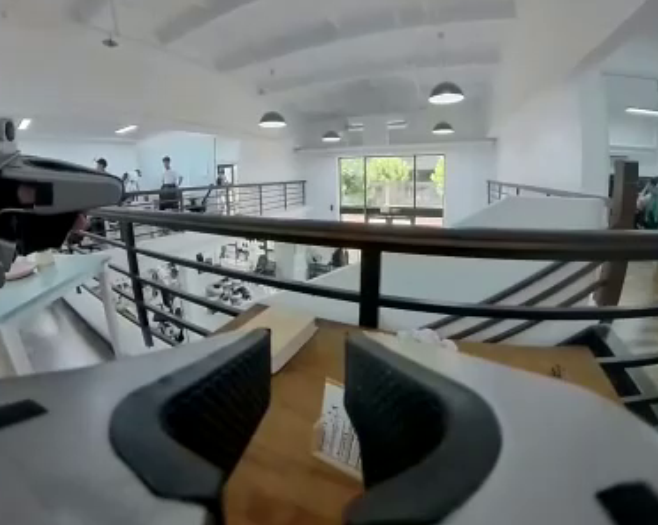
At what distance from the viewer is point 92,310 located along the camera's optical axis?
1.833 metres

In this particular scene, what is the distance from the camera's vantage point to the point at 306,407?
0.516m

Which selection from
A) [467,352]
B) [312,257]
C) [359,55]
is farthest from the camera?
[312,257]

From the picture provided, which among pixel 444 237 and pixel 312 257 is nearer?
pixel 444 237

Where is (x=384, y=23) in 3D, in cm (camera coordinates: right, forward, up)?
(93.5, 300.5, 357.0)

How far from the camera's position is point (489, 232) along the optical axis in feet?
2.099

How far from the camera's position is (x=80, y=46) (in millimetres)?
2246

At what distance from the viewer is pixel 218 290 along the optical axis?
602.5cm

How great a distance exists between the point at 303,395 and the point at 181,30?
15.824 feet

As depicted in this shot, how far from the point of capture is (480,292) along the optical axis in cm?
201.0

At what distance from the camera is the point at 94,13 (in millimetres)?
1699

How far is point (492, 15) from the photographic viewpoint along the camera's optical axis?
8.015ft

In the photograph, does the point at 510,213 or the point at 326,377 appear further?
the point at 510,213

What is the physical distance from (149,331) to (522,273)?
8.573 feet

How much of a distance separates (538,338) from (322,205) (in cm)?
518.9

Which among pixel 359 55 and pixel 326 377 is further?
pixel 359 55

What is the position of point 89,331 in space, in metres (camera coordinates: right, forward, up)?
(-1.845, 1.696, -0.652)

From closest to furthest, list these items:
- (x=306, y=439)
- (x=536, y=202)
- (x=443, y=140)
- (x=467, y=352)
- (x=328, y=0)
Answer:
1. (x=306, y=439)
2. (x=467, y=352)
3. (x=536, y=202)
4. (x=328, y=0)
5. (x=443, y=140)

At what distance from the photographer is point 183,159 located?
16.345ft

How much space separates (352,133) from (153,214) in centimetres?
556.8

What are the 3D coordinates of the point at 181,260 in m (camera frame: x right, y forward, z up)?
(-0.676, 1.144, -0.015)

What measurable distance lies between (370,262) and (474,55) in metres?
5.373

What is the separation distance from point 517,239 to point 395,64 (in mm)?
5135
